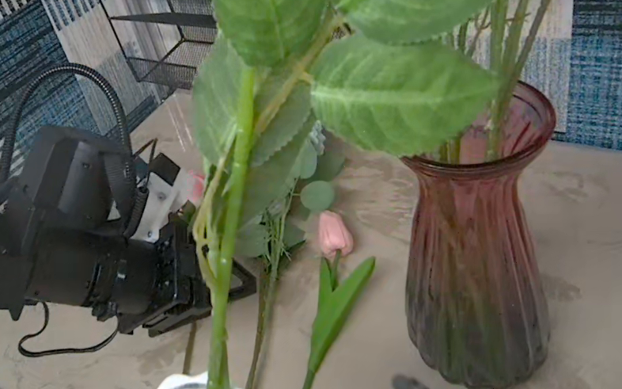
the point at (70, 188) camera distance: 37.3 centimetres
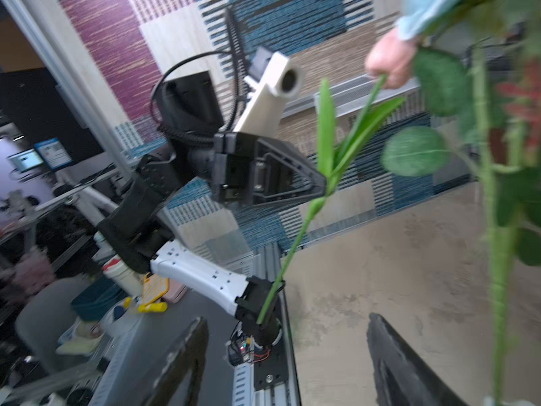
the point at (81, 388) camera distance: 62.4 centimetres
